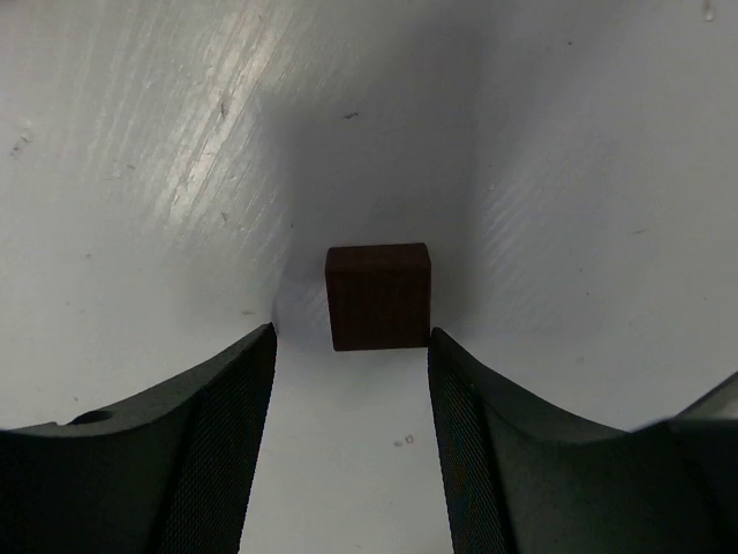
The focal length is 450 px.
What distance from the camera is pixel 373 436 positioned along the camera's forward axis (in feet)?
0.59

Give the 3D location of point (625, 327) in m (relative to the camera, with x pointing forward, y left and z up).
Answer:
(0.153, -0.088, -0.016)

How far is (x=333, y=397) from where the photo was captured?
0.17 meters

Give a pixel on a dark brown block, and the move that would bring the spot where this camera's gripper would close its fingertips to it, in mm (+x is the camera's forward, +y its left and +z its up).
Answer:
[378,294], offset (-20, -9, 13)

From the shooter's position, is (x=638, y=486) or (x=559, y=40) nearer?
(x=638, y=486)

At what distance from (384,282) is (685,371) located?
0.12 meters

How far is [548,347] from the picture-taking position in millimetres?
158

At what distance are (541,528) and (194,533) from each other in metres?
0.06

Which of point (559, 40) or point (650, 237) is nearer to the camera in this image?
point (559, 40)

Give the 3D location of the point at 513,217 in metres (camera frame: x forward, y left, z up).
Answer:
(0.132, -0.043, 0.018)

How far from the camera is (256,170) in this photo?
0.409 feet

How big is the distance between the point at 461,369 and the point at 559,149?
0.07 metres

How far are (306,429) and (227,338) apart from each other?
0.05 m

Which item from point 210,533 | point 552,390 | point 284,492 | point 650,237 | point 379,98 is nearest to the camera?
point 210,533

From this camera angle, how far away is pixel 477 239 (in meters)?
0.14

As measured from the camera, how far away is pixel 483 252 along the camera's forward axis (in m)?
0.14

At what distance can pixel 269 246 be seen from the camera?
5.39 inches

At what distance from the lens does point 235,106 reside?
0.12 m
